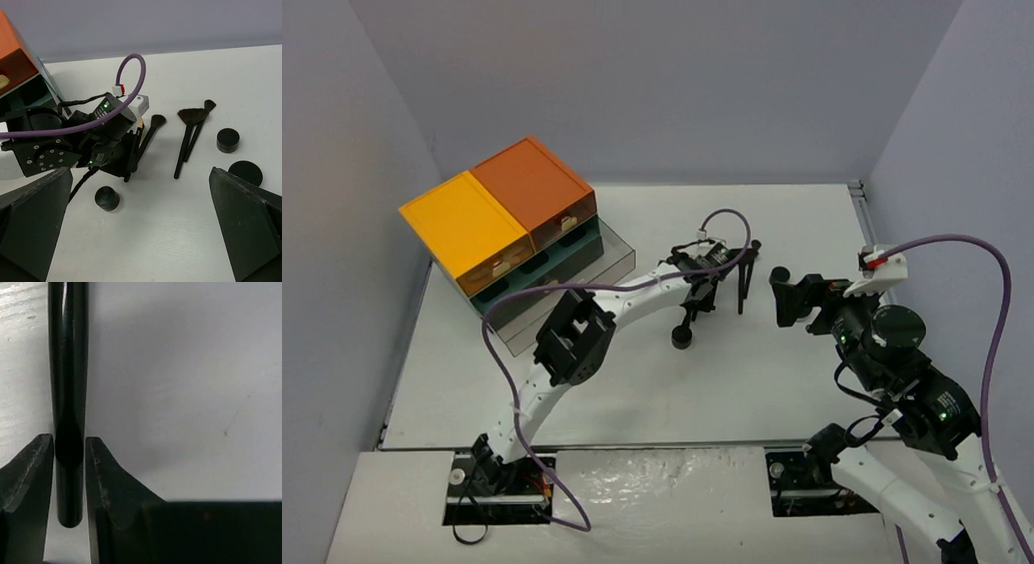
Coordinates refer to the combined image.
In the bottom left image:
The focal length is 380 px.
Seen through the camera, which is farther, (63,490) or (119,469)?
(63,490)

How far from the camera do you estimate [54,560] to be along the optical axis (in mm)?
176

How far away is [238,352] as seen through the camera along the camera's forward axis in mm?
148

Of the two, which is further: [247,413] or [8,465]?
[247,413]

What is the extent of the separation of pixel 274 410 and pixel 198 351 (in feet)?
0.132

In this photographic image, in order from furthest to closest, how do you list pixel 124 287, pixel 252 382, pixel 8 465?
pixel 252 382 → pixel 124 287 → pixel 8 465

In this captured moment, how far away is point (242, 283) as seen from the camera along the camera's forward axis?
13.8 centimetres

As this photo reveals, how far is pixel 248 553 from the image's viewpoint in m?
0.033

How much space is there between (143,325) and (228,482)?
0.078 meters

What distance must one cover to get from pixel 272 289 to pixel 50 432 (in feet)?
0.325

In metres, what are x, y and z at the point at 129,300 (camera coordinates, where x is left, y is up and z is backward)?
(0.004, 0.044, -0.135)

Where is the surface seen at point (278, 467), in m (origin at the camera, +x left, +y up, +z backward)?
(-0.057, -0.018, -0.171)

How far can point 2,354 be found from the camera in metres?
0.136

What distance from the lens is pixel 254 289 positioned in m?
0.140

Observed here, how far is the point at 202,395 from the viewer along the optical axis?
0.503 ft

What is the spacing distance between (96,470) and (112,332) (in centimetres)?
5.7

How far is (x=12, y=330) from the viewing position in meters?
0.133

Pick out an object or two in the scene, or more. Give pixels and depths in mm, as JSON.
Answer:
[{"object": "brush", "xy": [69, 346], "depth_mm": 131}]
